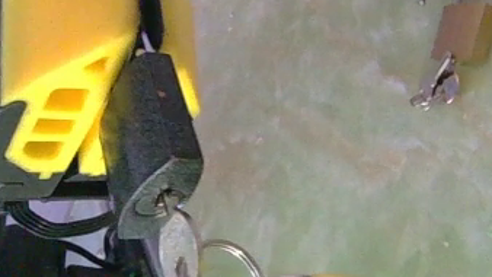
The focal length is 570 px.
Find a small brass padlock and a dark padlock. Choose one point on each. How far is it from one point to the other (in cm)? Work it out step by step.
Small brass padlock: pixel (459, 31), depth ~ 23.6 cm
Dark padlock: pixel (153, 131), depth ~ 11.3 cm
Offset across the image ~ 12.4 cm
Depth offset = 23.6 - 11.3 = 12.3 cm
Straight-line distance = sqrt(offset across the image**2 + depth offset**2) = sqrt(12.4**2 + 12.3**2) = 17.5 cm
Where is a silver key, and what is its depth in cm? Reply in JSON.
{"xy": [181, 252], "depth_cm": 10.9}
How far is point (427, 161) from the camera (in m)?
0.246
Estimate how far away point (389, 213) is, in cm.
25.9
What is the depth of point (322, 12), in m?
0.349
